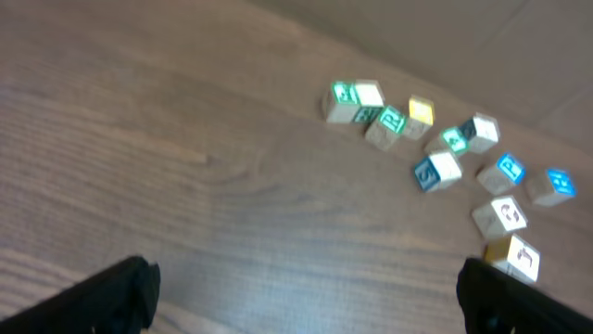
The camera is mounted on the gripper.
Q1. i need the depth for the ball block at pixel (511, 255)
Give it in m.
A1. 0.276 meters

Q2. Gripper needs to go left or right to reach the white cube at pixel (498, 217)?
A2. Right

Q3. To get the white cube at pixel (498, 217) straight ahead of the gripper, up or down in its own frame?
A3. Down

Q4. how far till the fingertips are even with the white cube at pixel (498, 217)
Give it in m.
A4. 0.178 meters

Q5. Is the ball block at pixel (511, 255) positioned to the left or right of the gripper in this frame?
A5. Right

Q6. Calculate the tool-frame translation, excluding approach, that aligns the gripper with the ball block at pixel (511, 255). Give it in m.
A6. 0.200 meters right; 0.122 meters down

